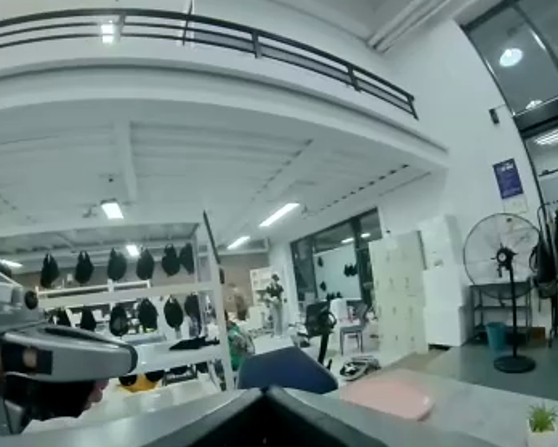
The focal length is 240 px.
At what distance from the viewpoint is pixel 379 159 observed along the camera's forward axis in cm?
345.0

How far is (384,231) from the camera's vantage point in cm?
416.4

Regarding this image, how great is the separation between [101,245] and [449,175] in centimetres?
417.2

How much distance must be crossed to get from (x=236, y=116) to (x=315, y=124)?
68.0 centimetres

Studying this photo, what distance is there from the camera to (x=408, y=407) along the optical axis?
467mm

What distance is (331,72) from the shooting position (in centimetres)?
277.5

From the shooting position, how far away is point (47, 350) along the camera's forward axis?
0.378 ft

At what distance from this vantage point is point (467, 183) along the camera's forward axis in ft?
9.56

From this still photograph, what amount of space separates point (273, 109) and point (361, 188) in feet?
9.96

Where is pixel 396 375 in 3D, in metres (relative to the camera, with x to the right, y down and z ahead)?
(0.416, 0.505, 0.683)

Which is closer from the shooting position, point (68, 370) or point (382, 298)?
point (68, 370)

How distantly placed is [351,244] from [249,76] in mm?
3836

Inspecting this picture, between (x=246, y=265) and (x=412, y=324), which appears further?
(x=246, y=265)

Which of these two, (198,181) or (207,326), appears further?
(198,181)

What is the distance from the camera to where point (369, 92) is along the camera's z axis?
3.07 m

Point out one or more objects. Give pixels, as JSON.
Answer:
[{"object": "balcony railing", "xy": [151, 21]}]

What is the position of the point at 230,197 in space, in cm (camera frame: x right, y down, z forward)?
(-79.1, -42.9, 393.6)

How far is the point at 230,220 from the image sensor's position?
4.80 metres
